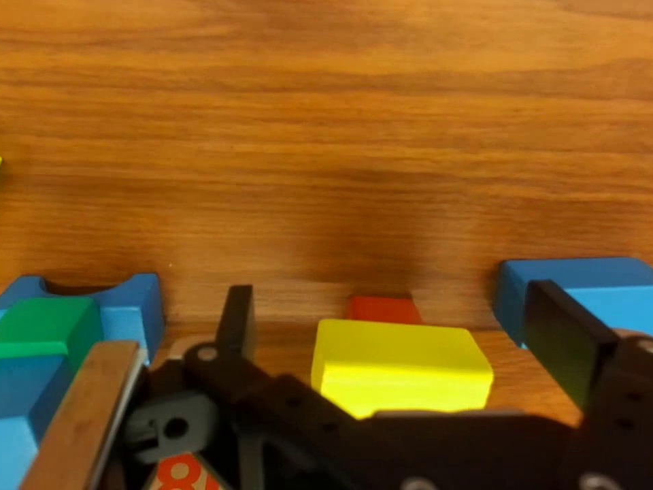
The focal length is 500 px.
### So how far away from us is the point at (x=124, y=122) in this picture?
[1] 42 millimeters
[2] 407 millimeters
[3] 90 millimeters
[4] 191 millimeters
4

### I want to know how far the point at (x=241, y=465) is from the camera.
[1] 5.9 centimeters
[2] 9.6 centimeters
2

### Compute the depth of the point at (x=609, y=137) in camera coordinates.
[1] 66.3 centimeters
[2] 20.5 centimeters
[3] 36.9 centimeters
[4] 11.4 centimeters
2

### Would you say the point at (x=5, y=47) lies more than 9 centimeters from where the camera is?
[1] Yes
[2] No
1

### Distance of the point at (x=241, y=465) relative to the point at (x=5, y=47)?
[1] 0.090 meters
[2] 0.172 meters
2

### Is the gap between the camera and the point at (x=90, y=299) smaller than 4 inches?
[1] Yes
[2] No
2

